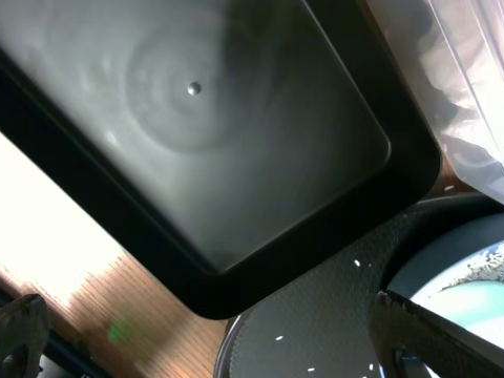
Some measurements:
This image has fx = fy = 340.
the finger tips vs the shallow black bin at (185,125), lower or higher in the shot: lower
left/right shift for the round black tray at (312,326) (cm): right 9.0
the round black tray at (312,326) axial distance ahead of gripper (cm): 14.3
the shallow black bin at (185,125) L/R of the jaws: left
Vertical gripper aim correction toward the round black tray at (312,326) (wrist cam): down
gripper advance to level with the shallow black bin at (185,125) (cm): 15.6
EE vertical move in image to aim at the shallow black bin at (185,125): up
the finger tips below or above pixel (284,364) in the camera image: above
